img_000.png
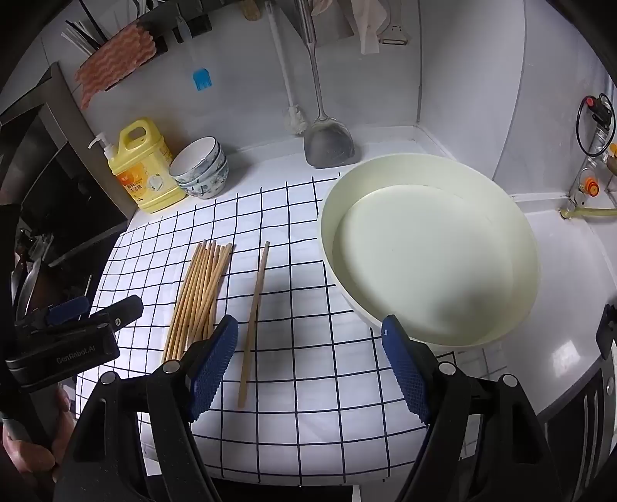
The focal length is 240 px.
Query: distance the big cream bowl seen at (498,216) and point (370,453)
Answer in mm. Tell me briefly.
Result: 358 millimeters
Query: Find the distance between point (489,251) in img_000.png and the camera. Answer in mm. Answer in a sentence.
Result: Its depth is about 264 millimeters.
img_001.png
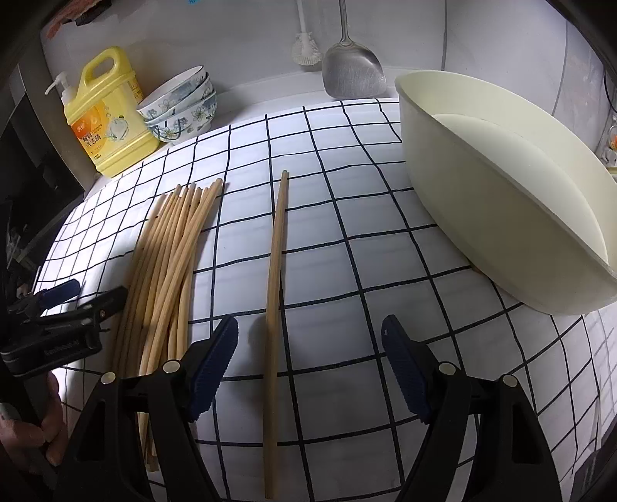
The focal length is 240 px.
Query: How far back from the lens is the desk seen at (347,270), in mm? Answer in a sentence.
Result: It's about 146 millimeters away.
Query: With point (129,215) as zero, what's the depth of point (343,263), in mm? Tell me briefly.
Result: Roughly -66 millimeters.
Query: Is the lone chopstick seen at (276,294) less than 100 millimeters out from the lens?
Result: no
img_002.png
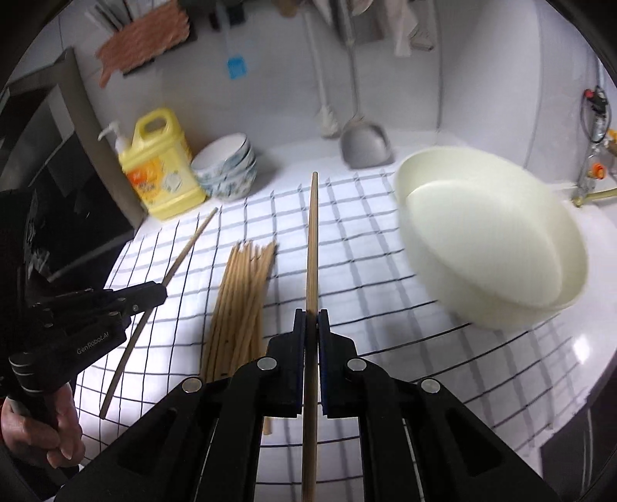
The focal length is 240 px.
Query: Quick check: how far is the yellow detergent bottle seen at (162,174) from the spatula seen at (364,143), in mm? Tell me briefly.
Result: 379 millimeters
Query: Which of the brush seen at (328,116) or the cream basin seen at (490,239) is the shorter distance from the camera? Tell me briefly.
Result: Going with the cream basin.
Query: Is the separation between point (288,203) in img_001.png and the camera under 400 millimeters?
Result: yes
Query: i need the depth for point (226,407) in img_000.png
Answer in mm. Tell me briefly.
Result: Somewhere near 237 millimeters.
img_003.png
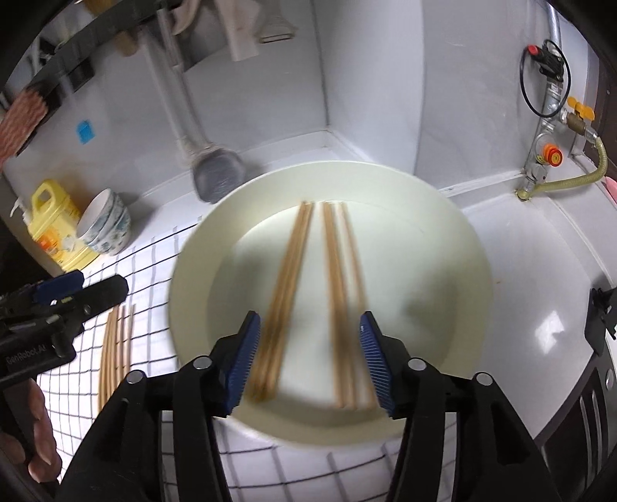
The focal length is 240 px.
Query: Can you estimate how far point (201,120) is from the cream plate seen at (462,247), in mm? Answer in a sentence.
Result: It comes to 440 millimeters.
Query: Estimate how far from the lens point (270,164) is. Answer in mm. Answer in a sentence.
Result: I'd estimate 436 millimeters.
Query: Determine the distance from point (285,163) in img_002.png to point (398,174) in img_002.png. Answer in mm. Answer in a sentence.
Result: The distance is about 283 millimeters.
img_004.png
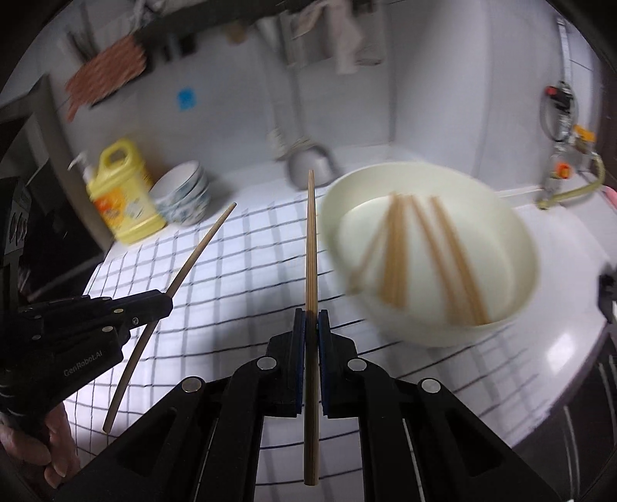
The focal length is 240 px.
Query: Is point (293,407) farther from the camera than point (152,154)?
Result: no
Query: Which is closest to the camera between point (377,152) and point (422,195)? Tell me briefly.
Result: Point (422,195), it seems.
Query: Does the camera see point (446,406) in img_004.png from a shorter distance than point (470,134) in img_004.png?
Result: yes
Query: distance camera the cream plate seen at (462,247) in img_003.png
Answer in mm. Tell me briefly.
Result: Approximately 197 millimeters.
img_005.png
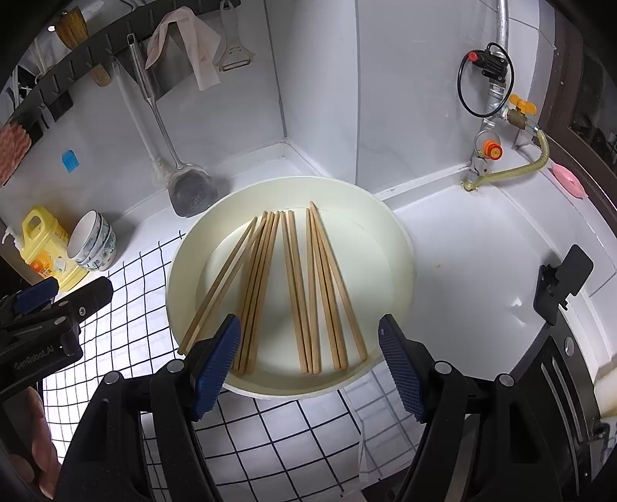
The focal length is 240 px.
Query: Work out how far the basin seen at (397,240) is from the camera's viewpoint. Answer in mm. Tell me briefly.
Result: 272 millimeters.
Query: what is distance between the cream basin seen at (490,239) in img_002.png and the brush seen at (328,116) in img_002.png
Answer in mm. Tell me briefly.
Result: Best guess: 362 millimeters.
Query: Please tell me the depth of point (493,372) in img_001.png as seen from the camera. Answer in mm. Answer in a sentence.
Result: It's about 96 millimeters away.
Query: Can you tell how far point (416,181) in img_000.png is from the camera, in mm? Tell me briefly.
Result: Around 341 millimeters.
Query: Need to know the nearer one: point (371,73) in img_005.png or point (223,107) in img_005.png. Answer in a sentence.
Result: Point (371,73) in img_005.png is in front.
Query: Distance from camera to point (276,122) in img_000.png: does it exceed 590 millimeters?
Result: no
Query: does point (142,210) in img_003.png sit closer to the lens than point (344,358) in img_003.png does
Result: no
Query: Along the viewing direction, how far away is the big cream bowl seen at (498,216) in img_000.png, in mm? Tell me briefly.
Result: 268 millimeters, roughly.
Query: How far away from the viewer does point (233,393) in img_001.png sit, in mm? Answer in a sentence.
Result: Point (233,393) in img_001.png sits about 113 millimeters away.
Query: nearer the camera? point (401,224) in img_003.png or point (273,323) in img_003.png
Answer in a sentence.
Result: Pretty sure it's point (273,323) in img_003.png.
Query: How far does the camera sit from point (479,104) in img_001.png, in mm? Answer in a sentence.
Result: The depth is 191 millimeters.
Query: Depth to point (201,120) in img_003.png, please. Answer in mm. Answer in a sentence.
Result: The camera is 335 millimeters from point (201,120) in img_003.png.
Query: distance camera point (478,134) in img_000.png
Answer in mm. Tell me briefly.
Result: Roughly 261 millimeters from the viewpoint.
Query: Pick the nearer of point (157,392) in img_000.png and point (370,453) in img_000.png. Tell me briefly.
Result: Point (157,392) in img_000.png, I think.
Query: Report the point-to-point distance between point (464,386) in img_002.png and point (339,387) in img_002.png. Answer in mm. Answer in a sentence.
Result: They're about 185 millimeters apart.
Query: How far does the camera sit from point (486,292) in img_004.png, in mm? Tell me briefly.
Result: Roughly 225 millimeters.
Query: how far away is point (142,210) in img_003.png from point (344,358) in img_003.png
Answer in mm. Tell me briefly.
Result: Roughly 482 millimeters in a straight line.
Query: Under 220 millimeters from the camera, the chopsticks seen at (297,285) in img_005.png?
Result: no
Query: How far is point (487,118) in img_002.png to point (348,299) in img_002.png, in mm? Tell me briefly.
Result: Around 422 millimeters.
